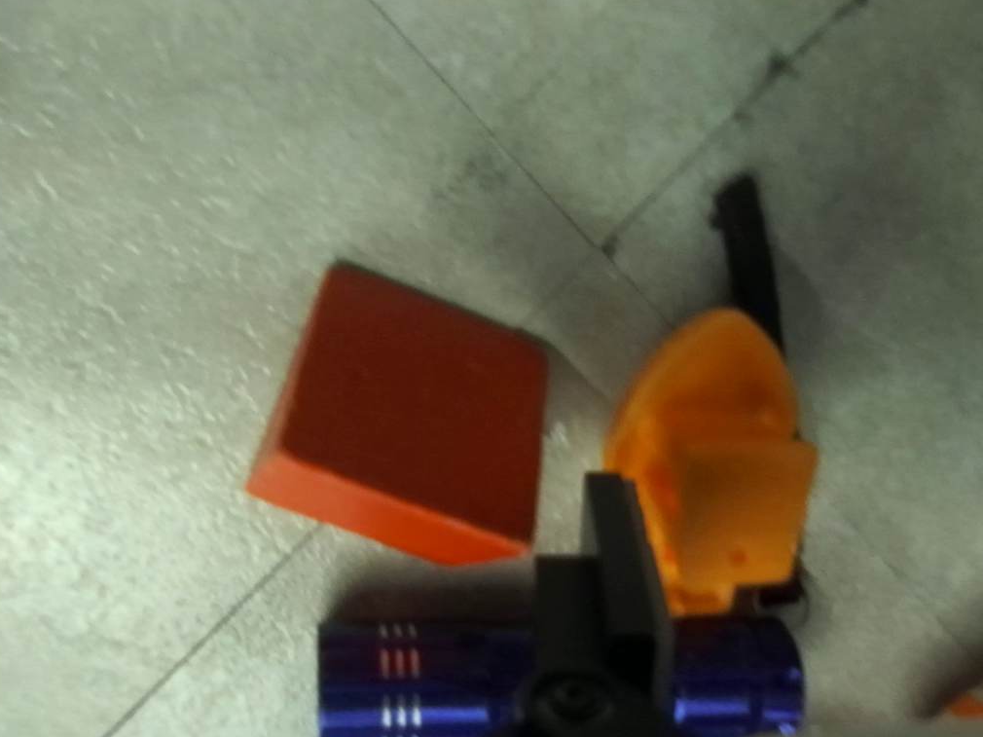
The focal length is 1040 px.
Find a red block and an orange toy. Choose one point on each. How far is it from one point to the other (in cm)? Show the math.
Red block: pixel (398, 407), depth ≈ 15.5 cm
Orange toy: pixel (719, 477), depth ≈ 15.1 cm
Gap in the image plane ≈ 4.8 cm
Depth gap = 15.5 - 15.1 = 0.4 cm
Straight-line distance = √(gap in the image plane² + depth gap²) = √(4.8² + 0.4²) = 4.8 cm
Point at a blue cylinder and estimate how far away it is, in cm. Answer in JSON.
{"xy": [418, 699], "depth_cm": 17.5}
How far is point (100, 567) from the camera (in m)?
0.183
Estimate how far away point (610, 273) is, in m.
0.176
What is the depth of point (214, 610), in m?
0.190
